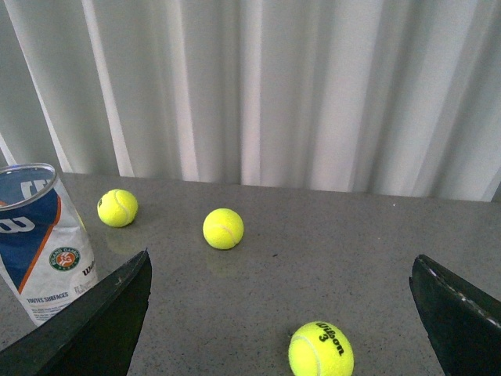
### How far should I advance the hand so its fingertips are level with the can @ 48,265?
Around 0.148 m.

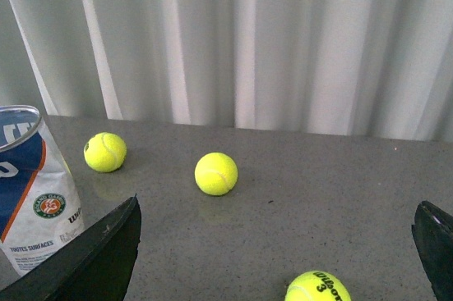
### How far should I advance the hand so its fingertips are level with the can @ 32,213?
Around 0.151 m.

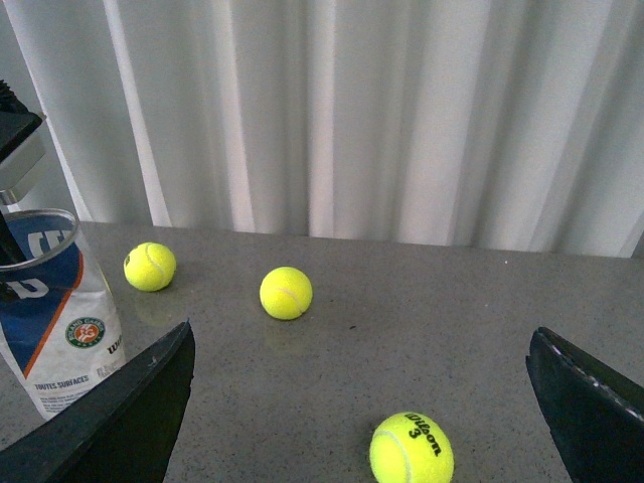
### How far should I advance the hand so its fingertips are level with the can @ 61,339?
Around 0.139 m.

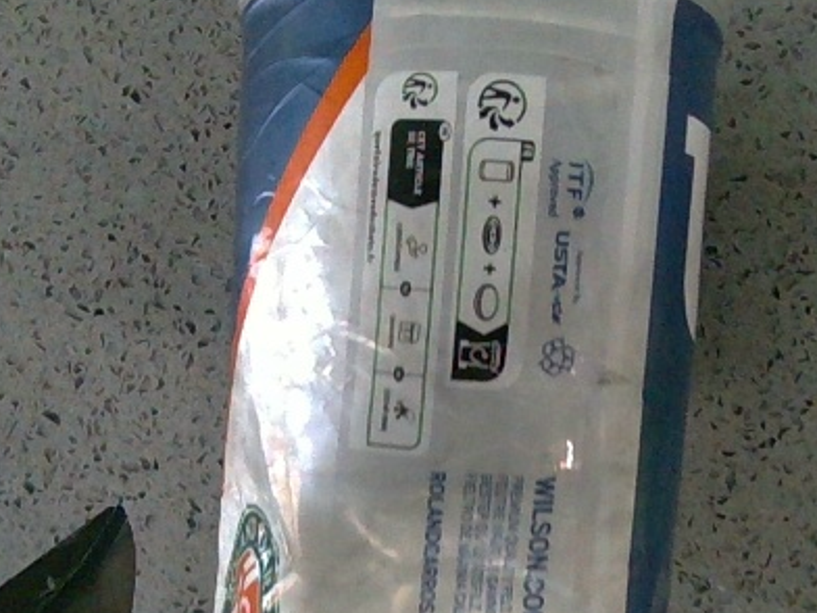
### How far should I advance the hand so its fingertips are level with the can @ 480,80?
Around 0.022 m.

